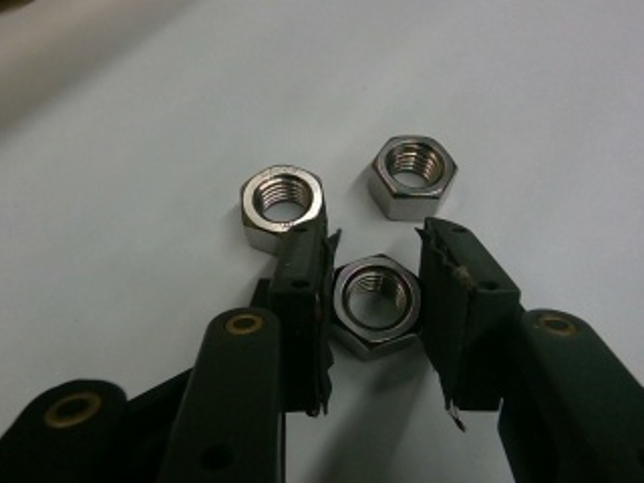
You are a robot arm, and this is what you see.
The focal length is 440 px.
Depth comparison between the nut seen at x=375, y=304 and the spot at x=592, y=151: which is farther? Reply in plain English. The spot at x=592, y=151 sits farther back.
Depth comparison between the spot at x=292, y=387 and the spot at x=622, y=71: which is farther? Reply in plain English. The spot at x=622, y=71 sits farther back.
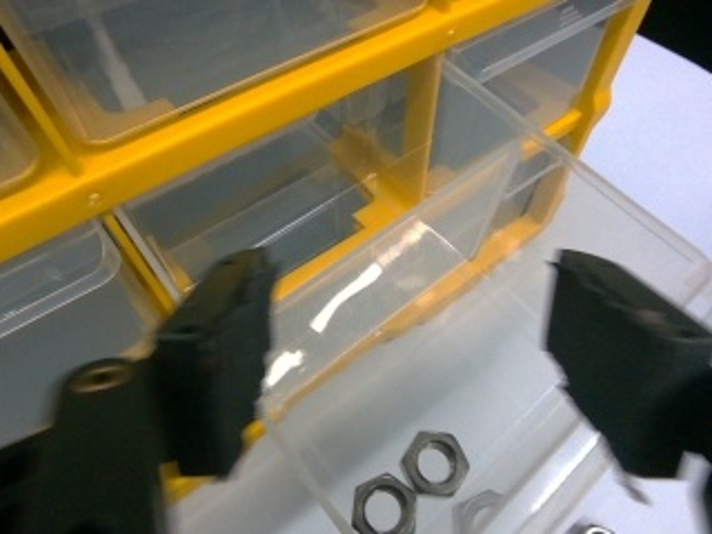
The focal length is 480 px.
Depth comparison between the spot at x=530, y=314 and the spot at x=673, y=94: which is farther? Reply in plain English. The spot at x=673, y=94 sits farther back.
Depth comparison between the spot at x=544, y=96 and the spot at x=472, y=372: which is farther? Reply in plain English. The spot at x=472, y=372 sits farther back.
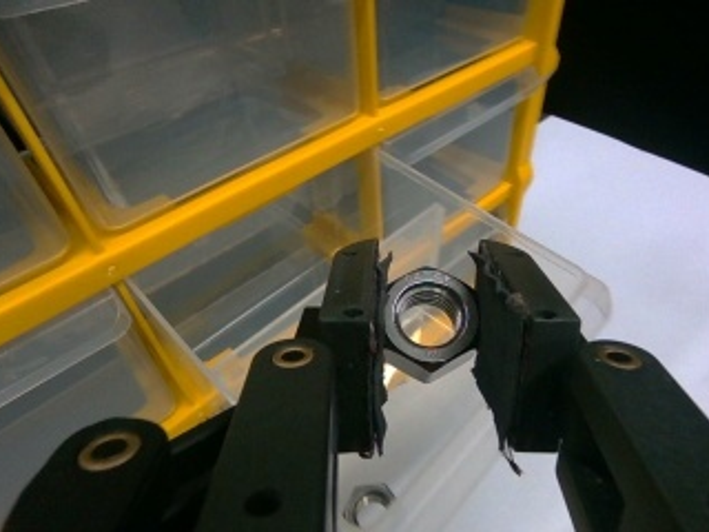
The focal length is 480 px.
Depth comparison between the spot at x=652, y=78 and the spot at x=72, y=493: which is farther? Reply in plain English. The spot at x=652, y=78 sits farther back.
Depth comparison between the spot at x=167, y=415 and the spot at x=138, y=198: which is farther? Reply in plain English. The spot at x=167, y=415 sits farther back.
